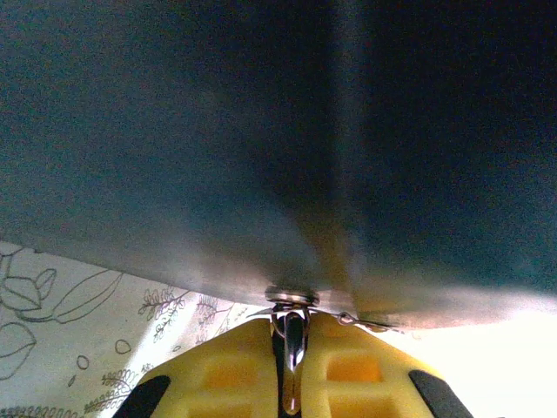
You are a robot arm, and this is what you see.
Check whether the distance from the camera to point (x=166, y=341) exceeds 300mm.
no
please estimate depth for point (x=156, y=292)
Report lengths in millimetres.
102mm
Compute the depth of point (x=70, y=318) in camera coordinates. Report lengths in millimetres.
72mm
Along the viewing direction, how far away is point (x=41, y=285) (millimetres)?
65mm
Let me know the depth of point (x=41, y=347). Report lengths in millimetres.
66mm
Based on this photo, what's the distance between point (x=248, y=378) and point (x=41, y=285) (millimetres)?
45mm
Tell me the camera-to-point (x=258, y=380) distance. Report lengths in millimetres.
62mm
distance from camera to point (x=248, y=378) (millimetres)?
70mm
